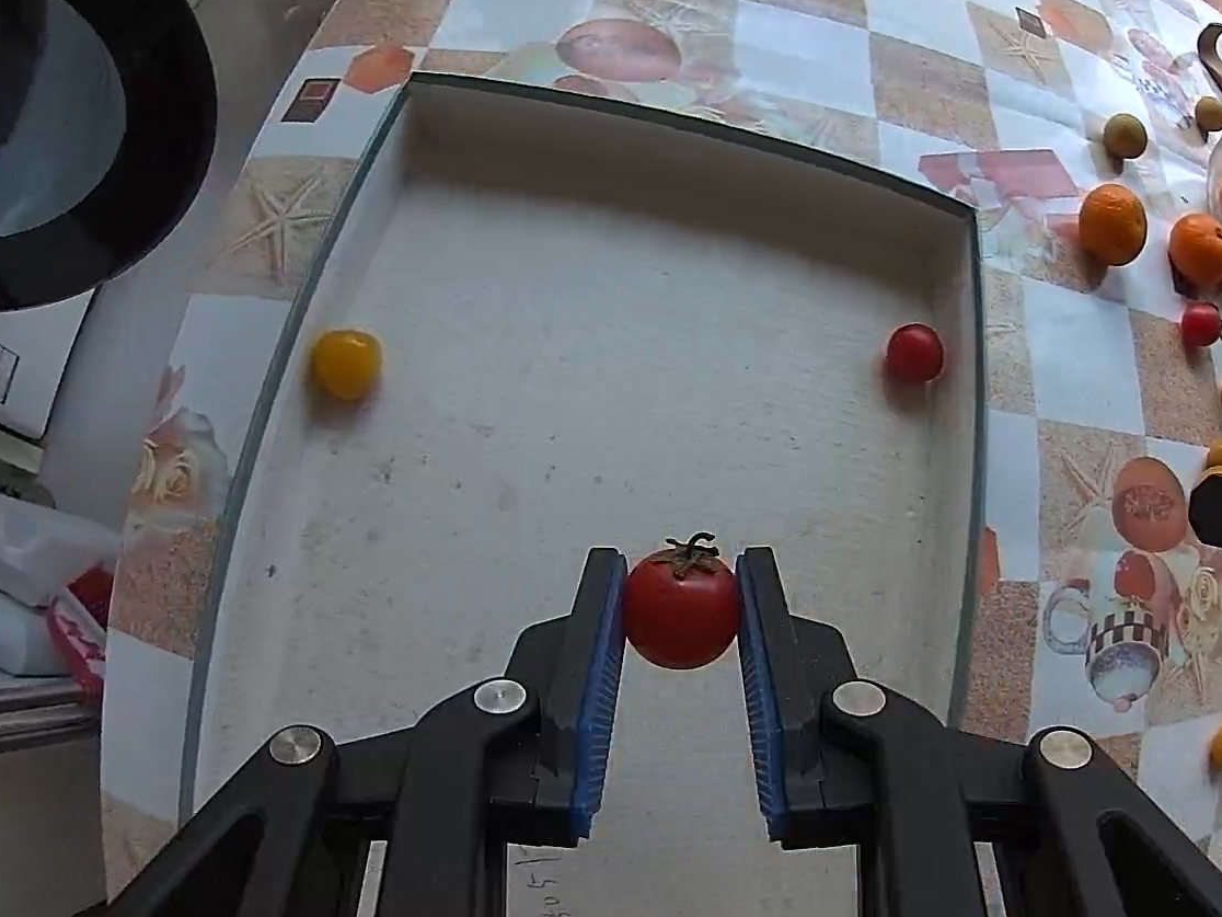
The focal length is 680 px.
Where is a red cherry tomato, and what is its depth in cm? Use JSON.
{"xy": [678, 607], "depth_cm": 10.8}
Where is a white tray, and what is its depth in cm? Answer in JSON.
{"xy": [635, 321], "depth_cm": 21.8}
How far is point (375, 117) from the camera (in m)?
0.232
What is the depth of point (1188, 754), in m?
0.201
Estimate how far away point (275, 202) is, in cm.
21.6
